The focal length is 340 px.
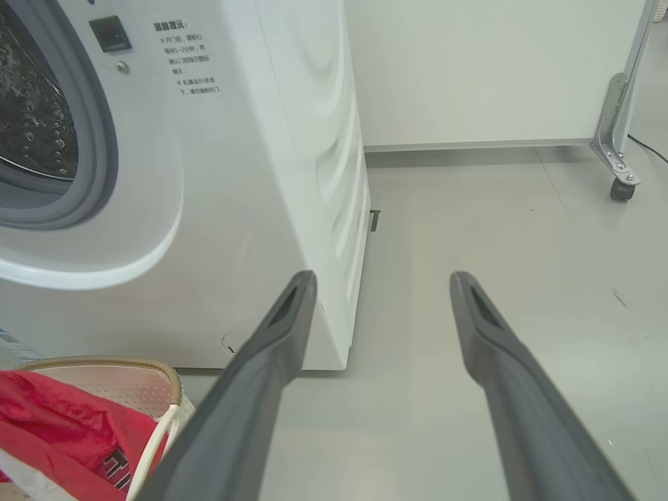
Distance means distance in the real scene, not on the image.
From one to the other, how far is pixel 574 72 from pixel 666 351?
1.958 ft

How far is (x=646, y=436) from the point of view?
14.36 inches

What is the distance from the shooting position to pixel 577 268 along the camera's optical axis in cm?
58.7

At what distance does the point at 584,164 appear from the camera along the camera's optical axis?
82.8 centimetres

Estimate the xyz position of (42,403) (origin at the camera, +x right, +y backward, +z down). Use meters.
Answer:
(-0.280, -0.331, 0.147)

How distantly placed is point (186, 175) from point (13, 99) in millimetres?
469

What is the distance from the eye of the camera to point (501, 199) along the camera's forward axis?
777 millimetres

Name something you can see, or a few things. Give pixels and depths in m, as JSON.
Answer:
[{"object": "caster leg", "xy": [620, 188], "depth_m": 0.682}, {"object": "machine", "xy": [236, 209], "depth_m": 0.307}]

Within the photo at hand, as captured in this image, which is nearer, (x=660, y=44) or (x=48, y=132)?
(x=48, y=132)

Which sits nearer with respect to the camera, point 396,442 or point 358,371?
point 396,442

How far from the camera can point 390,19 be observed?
70.7cm

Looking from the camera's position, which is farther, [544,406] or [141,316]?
[141,316]

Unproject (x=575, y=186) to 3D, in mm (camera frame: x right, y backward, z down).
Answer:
(571, -765, -155)

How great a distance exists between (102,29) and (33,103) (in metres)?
0.46

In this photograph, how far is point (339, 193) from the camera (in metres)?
0.50

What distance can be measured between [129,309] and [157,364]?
0.08 metres

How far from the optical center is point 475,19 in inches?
26.75

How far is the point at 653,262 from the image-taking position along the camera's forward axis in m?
0.56
